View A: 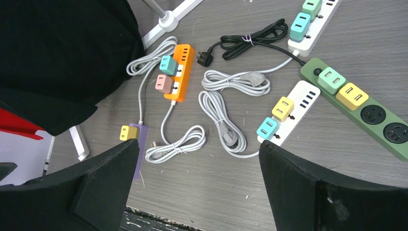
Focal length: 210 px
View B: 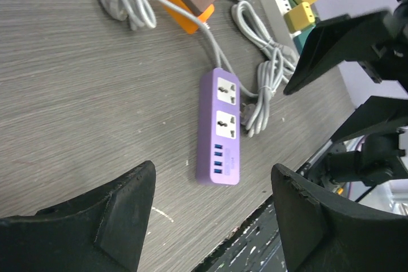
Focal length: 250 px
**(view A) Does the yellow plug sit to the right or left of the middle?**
right

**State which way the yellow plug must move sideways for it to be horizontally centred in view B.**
left

